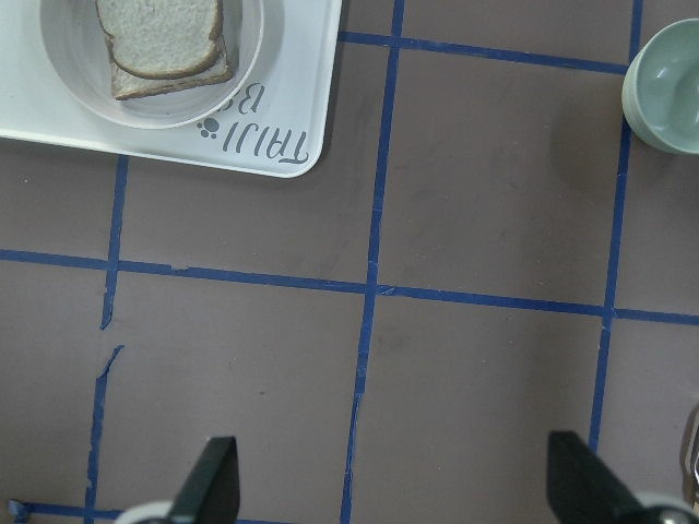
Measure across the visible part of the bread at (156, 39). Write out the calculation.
Actual size: about 9.6 cm
Endpoints: (106, 39), (221, 39)
Size in the image = 221 - 106 = 115 px
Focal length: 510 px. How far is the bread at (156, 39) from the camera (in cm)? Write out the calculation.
Distance from the camera = focal length * actual size / size in the image = 510 * 9.6 / 115 = 42.6 cm
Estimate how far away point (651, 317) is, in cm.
50.5
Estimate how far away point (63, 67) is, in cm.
47.0
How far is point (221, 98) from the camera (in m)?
0.479
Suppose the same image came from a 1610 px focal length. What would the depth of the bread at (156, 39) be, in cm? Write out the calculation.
Distance from the camera = focal length * actual size / size in the image = 1610 * 9.6 / 115 = 134.4 cm
